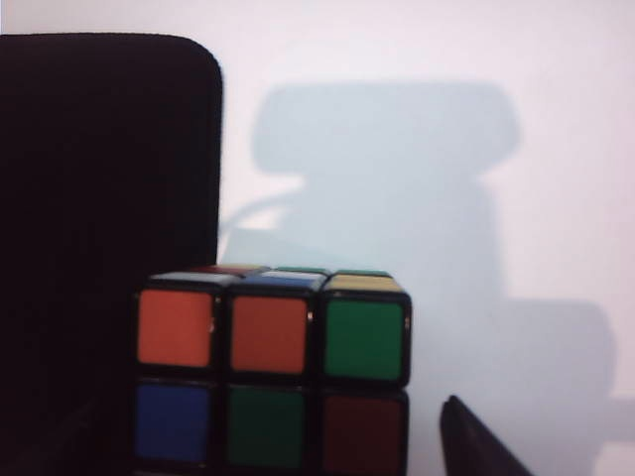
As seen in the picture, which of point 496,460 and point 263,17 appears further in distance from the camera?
point 263,17

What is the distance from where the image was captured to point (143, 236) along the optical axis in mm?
147

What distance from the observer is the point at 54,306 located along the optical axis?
14.9 centimetres

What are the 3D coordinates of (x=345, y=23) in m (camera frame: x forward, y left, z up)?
(0.145, -0.007, 0.068)

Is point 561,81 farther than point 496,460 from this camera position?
Yes

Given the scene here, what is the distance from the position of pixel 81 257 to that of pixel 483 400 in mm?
137

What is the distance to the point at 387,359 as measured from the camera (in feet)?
0.288

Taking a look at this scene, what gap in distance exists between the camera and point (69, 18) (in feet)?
0.496

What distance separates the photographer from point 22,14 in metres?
0.152

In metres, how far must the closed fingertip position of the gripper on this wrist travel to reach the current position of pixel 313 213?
0.068

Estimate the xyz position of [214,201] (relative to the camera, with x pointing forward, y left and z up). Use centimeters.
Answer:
(14.7, 3.5, 1.1)

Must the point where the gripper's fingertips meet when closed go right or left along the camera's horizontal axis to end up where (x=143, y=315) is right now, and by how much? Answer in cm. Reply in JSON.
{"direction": "left", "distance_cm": 2.7}

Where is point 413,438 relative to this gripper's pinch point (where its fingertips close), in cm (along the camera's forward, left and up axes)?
(4.9, -3.8, -2.7)

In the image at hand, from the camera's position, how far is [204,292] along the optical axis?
0.090 meters

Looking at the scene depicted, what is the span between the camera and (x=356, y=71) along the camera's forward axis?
0.477ft

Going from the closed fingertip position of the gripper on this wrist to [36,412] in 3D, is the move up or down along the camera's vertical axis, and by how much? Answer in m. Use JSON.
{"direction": "down", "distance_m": 0.021}

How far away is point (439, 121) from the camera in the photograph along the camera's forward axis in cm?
14.4

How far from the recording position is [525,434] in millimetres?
142

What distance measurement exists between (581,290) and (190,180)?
0.420 feet

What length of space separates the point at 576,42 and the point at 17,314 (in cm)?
20.0

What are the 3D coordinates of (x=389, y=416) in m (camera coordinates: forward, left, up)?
(0.087, -0.013, -0.035)

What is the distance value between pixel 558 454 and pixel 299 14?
0.532 feet

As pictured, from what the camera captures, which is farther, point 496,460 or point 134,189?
point 134,189

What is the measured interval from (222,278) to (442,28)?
106mm

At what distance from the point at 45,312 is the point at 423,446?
130 mm
